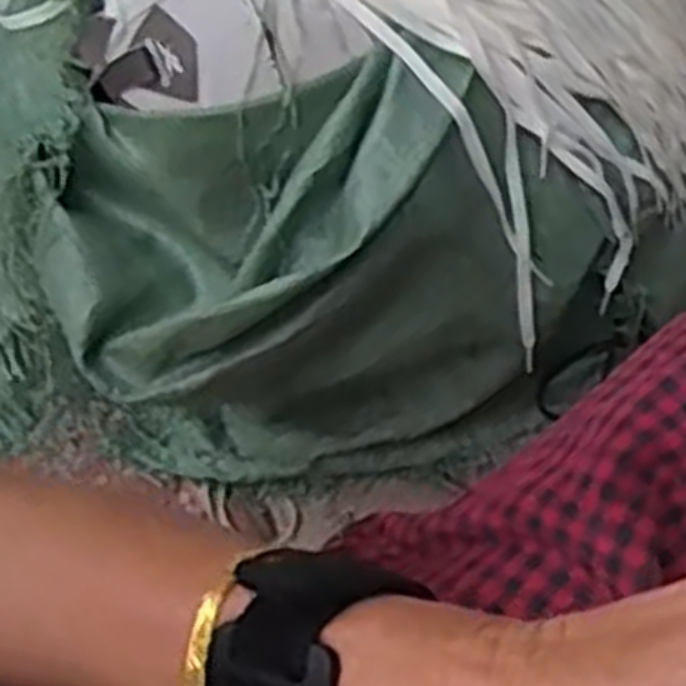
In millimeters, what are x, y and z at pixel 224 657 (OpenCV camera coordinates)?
(-26, 70, 262)

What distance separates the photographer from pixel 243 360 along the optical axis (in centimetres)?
62.7

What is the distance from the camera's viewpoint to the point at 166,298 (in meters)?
0.638

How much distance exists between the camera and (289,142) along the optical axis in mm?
574

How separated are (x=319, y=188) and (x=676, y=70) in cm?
27.2

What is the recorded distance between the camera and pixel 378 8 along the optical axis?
0.575m

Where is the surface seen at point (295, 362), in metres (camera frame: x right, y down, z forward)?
(-0.026, 0.010, 0.648)

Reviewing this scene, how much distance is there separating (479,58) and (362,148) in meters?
0.079

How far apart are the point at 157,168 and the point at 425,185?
0.453ft

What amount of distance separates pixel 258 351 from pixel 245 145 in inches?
4.61

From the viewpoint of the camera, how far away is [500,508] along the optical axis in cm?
37.9

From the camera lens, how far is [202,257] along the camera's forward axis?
0.634 metres

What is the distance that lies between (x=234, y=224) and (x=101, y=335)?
0.319 ft

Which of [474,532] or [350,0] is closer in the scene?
[474,532]

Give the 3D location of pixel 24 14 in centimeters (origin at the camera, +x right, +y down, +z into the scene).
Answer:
(-17.4, -18.1, 62.9)

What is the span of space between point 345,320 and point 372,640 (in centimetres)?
40.0

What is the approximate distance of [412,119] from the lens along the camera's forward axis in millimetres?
579

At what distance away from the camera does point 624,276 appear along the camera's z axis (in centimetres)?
71.4

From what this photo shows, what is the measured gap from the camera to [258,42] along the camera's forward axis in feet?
1.814
